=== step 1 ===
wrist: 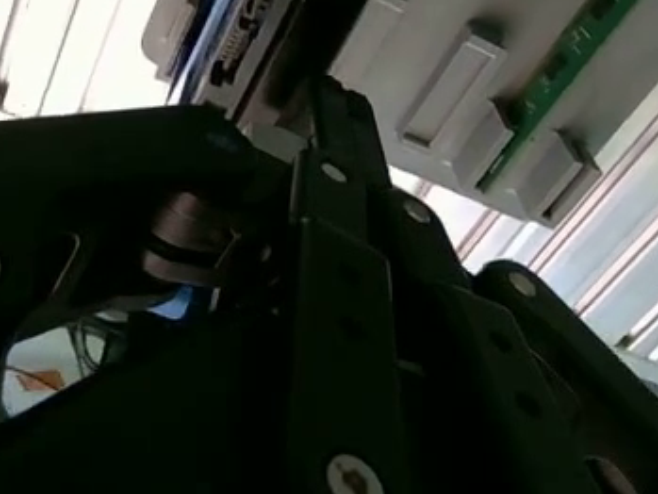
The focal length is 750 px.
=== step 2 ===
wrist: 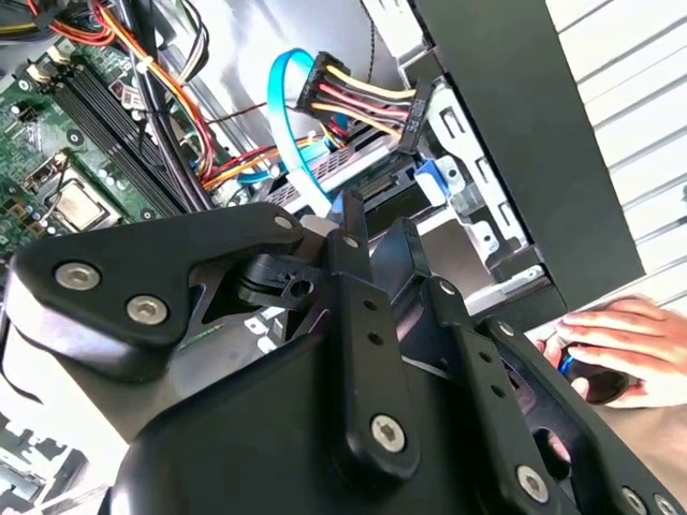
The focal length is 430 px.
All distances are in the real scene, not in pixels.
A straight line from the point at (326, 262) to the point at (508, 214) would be 9.8 cm long.
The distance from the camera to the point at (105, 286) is 6.9 cm.
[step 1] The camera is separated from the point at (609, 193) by 36.9 cm.
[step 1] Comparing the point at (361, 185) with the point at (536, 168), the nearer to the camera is the point at (361, 185).
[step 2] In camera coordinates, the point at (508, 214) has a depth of 17.5 cm.
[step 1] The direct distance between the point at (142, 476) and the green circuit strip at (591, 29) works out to 27.5 cm.
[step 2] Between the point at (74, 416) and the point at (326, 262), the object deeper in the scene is the point at (326, 262).
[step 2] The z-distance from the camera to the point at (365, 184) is 19.0 cm.
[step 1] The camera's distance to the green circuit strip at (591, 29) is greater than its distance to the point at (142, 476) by 22.5 cm.
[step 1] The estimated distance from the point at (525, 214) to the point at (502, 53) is 9.2 cm.
